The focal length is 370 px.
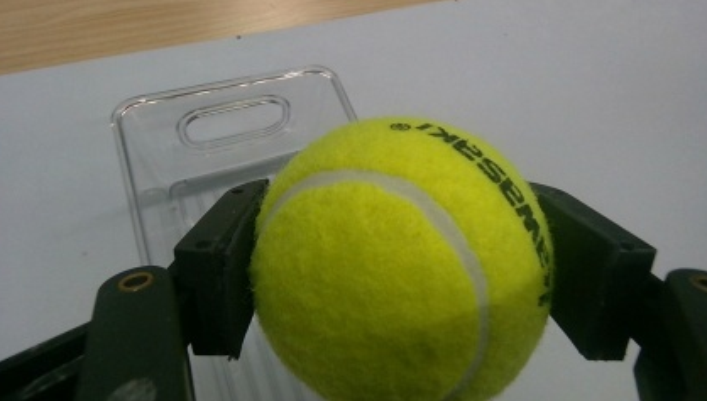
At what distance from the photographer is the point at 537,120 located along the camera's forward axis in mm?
296

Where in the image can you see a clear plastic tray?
(164,156)

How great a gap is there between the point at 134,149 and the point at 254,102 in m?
0.06

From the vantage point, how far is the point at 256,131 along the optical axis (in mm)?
225

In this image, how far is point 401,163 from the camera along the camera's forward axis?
5.9 cm

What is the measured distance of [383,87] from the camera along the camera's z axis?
28.3 cm

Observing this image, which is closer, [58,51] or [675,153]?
[58,51]

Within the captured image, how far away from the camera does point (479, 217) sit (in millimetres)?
57

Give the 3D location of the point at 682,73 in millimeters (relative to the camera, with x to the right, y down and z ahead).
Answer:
(319, -123, 353)

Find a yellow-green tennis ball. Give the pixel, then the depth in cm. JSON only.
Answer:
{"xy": [401, 268], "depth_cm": 5.6}

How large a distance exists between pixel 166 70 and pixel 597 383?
13.67 inches

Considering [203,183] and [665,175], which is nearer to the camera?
[203,183]

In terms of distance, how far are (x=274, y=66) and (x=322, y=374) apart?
0.833ft

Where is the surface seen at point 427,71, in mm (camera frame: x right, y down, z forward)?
(60, -104, 297)

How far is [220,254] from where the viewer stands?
67 mm

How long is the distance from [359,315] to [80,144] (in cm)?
24.8

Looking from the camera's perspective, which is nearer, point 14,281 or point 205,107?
point 205,107

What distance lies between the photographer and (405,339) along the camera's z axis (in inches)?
2.24

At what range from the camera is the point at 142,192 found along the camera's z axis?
8.36 inches
